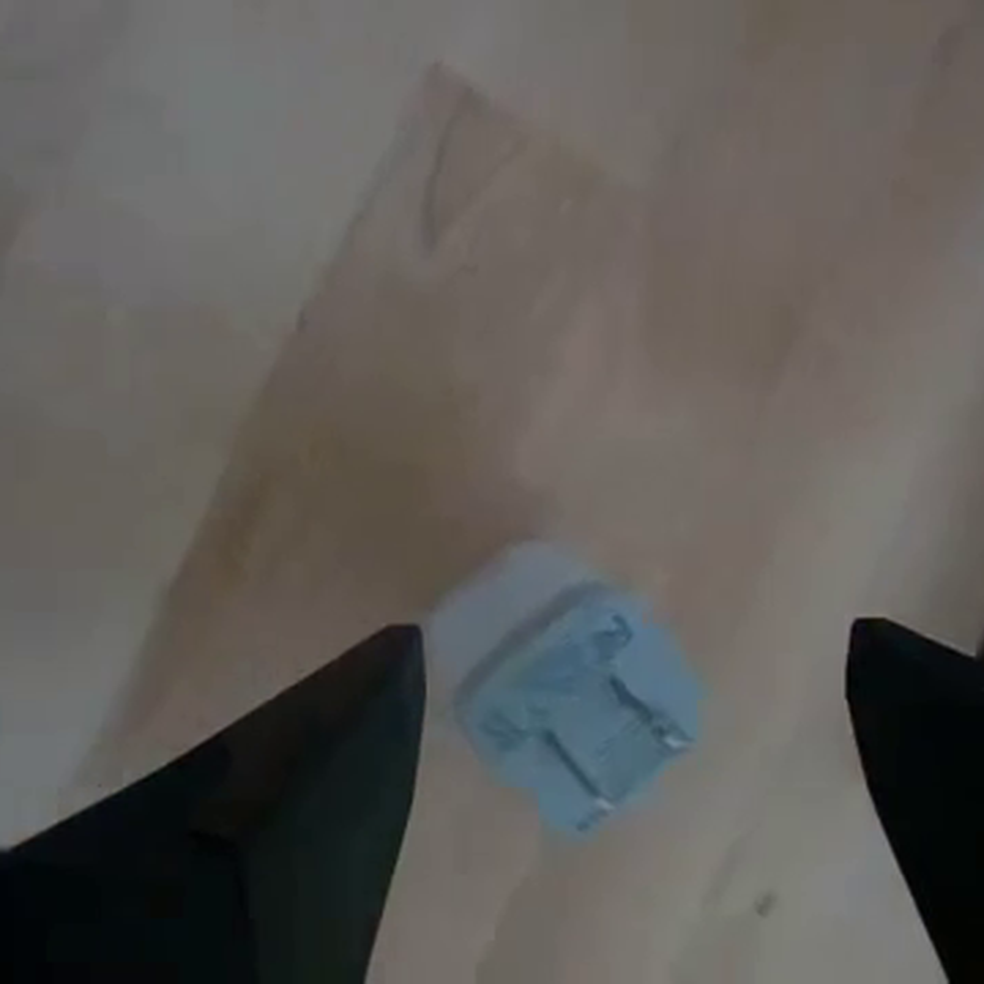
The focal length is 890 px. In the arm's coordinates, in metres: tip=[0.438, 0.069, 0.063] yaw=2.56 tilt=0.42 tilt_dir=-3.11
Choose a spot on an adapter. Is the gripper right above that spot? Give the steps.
Adapter: at (575, 692)
Where the gripper would land: (491, 557)
Offset right in the image ≈ 0.003 m
Offset up in the image ≈ -0.015 m
Image right, in the arm's axes = (cos(yaw), sin(yaw)) = (cos(2.56), sin(2.56)) = (-0.836, 0.549)
Image up, in the arm's axes = (-sin(yaw), cos(yaw)) = (-0.549, -0.836)
Move = offset right · image right + offset up · image up = 0.003 · (-0.836, 0.549) + (-0.015) · (-0.549, -0.836) = (0.006, 0.014) m
New position = tip + move = (0.438, 0.069) + (0.006, 0.014) = (0.444, 0.083) m
Distance to move = √(0.006² + 0.014²) = 0.015 m
Lined up (within 0.02 m)? 0.015 < 0.02, so yes
